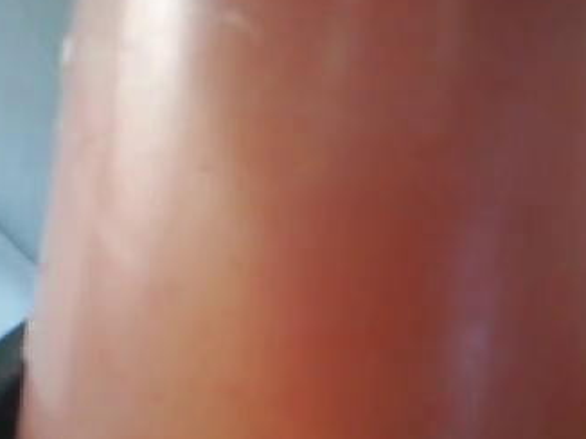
Q1. What's the range from the camera to the bottle at <358, 238>? Tell me briefly.
A1. About 7cm from the camera.

Q2. How far is the surface at <369, 315> from where the picture was taken? Tell me briefly.
A2. It's about 7cm away.

Q3. please estimate depth for the surface at <428, 206>
Tell me briefly.
A3. Roughly 7cm from the viewpoint.

